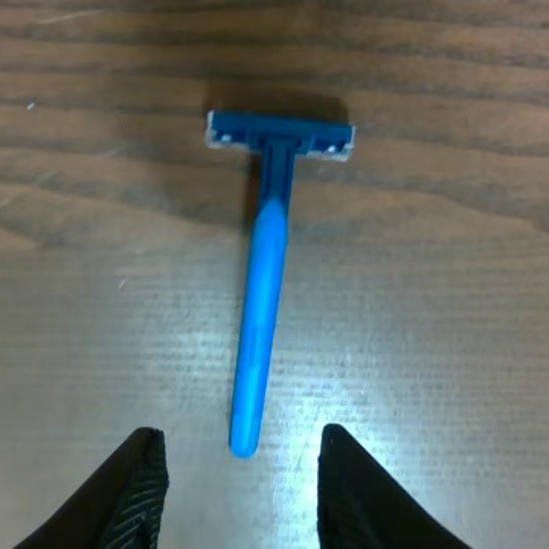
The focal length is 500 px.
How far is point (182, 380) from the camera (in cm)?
17.5
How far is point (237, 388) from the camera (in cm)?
16.2
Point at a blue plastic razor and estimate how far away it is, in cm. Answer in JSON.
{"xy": [282, 138], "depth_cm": 14.0}
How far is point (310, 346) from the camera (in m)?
0.169
